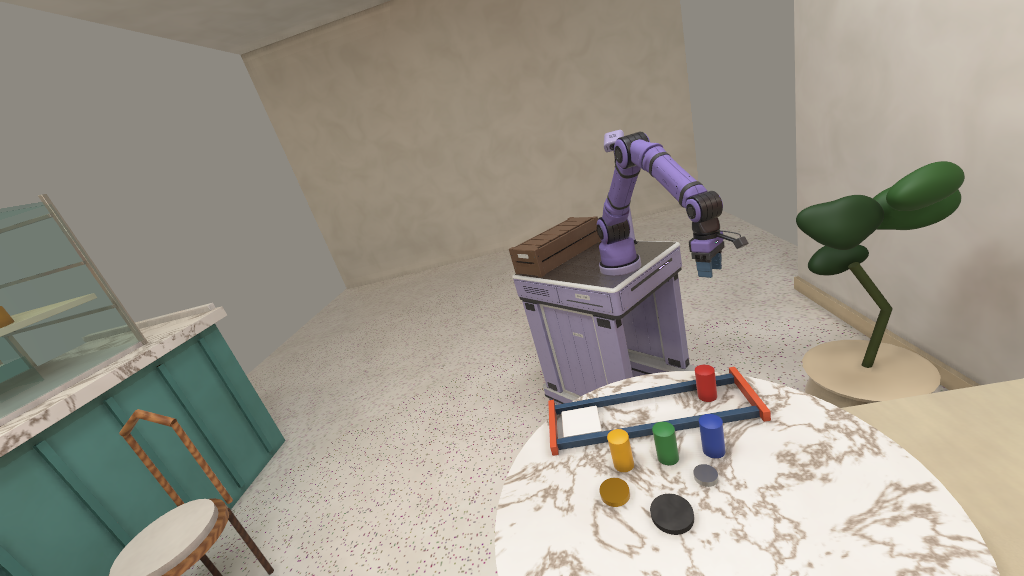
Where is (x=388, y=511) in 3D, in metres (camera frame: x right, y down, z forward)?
(-0.666, 1.206, 2.181)

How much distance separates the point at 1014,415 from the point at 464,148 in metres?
5.62

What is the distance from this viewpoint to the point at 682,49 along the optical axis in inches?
203.02

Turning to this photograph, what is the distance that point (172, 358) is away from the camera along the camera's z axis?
239.0cm

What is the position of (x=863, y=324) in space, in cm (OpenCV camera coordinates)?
(210.9, 21.9, 242.6)

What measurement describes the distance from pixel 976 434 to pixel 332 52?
6667 mm

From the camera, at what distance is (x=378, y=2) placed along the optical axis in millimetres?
5098

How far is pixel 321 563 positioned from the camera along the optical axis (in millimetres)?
1995

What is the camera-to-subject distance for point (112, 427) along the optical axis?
2.02 m

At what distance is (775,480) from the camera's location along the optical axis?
3.157 ft

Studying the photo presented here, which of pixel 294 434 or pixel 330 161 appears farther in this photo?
pixel 330 161

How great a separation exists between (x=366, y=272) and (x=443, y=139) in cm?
248.0

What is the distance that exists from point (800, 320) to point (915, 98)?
142.3 centimetres

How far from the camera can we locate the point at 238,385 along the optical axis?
2.79 meters

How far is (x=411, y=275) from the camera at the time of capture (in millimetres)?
6447

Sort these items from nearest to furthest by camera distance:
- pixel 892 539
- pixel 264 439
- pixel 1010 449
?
pixel 892 539, pixel 1010 449, pixel 264 439

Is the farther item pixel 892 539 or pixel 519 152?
pixel 519 152

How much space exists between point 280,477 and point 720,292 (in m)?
3.56

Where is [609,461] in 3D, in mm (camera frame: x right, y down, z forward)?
(276, 490, 1143)

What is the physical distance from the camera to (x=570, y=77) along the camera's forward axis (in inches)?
210.74

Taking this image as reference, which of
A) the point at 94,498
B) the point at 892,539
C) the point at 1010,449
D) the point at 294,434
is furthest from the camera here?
the point at 294,434

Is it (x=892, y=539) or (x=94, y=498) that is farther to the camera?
(x=94, y=498)

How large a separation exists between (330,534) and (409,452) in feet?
1.94
